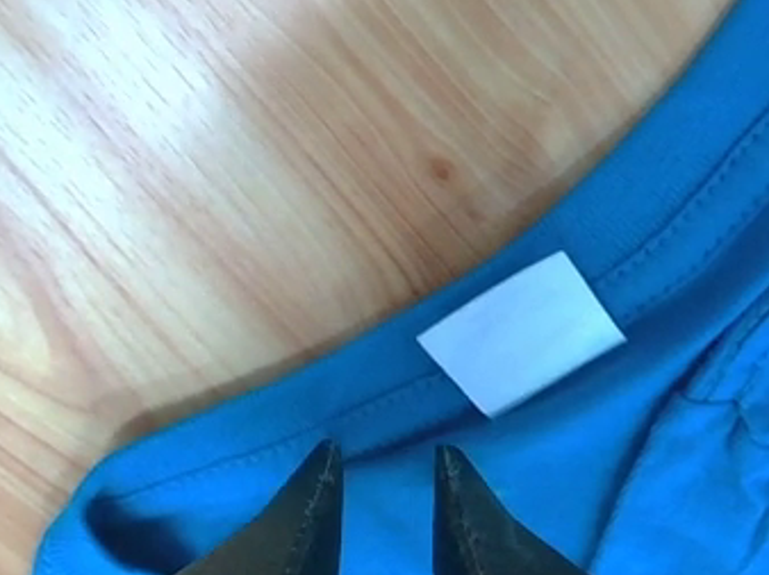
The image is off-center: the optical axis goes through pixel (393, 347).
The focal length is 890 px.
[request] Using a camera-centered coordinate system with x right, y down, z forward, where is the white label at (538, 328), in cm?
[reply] (2.2, -0.3, 13.8)
